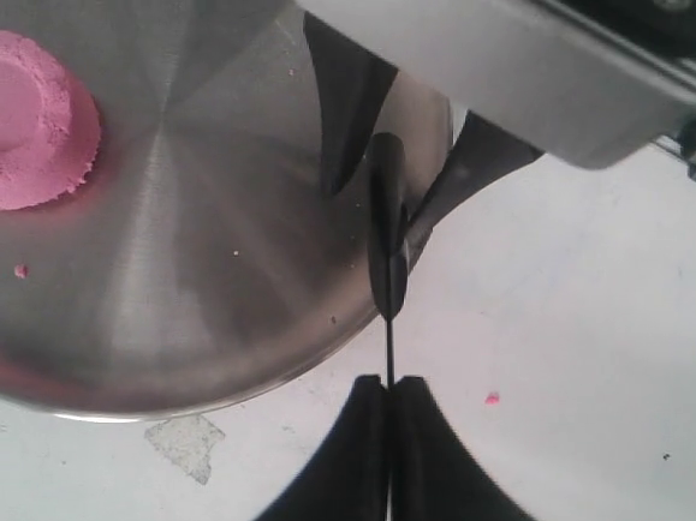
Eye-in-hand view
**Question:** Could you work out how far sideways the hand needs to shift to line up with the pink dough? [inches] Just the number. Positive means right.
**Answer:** -5.1

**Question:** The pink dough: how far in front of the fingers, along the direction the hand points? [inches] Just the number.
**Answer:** 5.2

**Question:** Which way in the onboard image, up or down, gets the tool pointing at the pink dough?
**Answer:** up

